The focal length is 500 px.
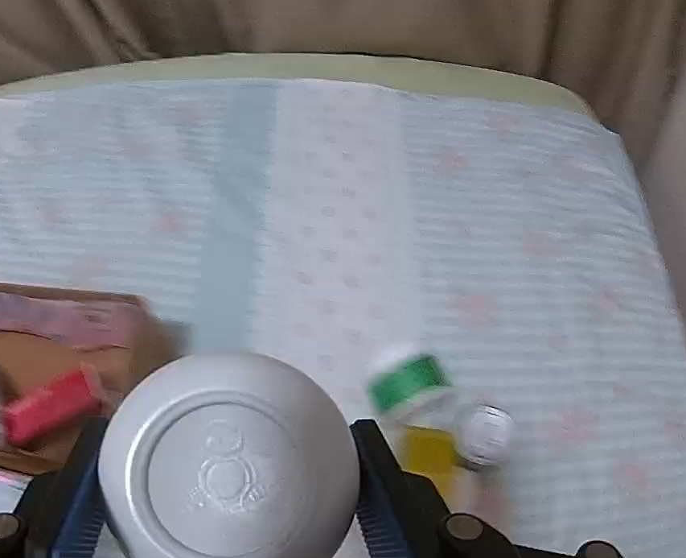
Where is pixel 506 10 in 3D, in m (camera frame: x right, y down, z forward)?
(0.292, -0.431, 0.692)

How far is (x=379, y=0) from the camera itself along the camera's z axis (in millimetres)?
664

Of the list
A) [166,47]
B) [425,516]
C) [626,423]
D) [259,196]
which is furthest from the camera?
[166,47]

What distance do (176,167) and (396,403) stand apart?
0.409 meters

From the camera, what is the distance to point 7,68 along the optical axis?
742 mm

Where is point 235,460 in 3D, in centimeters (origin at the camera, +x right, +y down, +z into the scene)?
(-2.1, 3.7, 9.2)

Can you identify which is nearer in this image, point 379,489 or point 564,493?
point 379,489

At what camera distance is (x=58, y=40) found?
74.5 cm

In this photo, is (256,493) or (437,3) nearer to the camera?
(256,493)

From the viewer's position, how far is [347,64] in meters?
0.724

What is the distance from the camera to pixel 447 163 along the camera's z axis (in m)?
0.609

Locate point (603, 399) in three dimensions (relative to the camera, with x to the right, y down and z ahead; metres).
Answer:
(0.276, 0.116, 0.446)

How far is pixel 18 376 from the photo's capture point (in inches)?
16.96

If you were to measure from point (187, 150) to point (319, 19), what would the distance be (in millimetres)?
306

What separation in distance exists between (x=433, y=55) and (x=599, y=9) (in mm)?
326

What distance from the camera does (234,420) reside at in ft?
0.321

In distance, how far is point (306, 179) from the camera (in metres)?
0.587

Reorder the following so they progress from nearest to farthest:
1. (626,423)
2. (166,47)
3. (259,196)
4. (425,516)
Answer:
(425,516), (626,423), (259,196), (166,47)

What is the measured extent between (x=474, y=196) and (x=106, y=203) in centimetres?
45.8

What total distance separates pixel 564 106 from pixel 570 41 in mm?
152

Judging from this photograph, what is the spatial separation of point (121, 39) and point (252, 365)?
0.869m

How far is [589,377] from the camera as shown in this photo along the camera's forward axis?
45.9cm

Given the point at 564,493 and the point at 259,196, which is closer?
the point at 564,493
